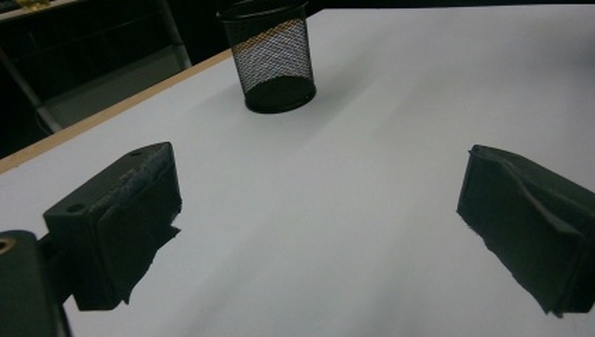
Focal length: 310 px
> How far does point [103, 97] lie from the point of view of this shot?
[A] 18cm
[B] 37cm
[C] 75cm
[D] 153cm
D
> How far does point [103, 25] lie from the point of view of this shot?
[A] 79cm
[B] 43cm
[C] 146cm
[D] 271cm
C
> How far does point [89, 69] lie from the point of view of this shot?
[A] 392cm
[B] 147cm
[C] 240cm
B
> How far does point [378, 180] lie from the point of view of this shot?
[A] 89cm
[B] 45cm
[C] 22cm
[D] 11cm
C
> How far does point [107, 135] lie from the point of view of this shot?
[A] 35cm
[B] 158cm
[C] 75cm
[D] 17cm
A
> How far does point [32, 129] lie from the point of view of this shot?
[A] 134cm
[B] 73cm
A
